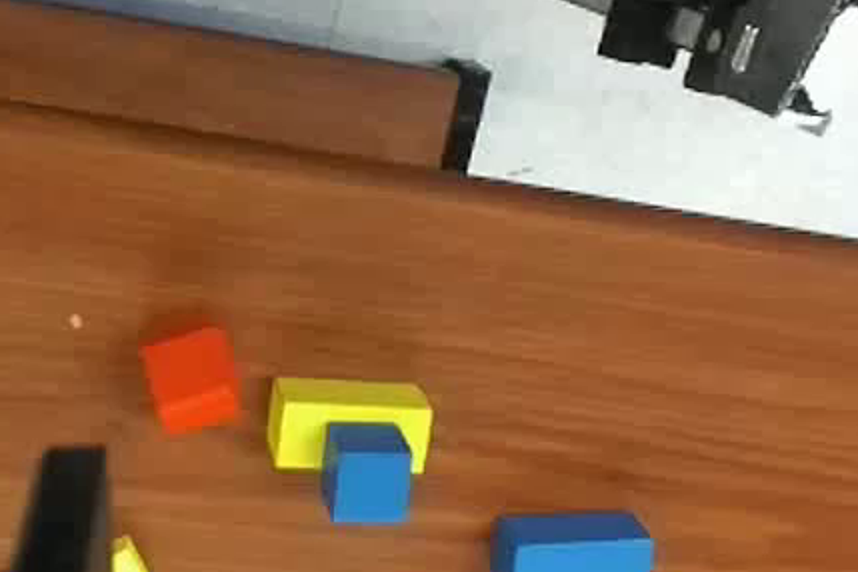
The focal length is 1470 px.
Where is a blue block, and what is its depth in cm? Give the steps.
Location: (563, 557)
Opposite edges: (493, 562), (653, 555)
Size in the image = √((653 − 493)² + (562 − 555)²) = 160 px
Physical size ≈ 6.7 cm
Distance from the camera = focal length × physical size / size in the image = 1470 × 6.7 / 160 = 61.6 cm
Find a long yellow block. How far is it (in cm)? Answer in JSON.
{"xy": [315, 403], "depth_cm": 57.7}
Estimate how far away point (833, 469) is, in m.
0.644
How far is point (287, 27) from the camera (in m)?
1.292
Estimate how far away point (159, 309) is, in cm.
58.4
